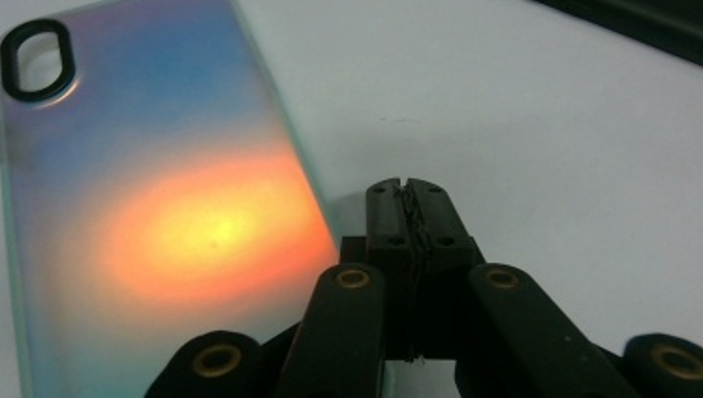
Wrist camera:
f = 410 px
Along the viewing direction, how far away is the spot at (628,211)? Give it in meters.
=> About 0.12 meters.
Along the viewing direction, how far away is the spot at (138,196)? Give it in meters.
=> About 0.12 meters.
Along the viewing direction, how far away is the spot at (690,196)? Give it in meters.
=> About 0.12 meters.
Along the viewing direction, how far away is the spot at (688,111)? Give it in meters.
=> About 0.13 meters.
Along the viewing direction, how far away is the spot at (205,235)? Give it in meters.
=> About 0.11 meters.
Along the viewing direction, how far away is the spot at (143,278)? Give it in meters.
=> About 0.11 meters.
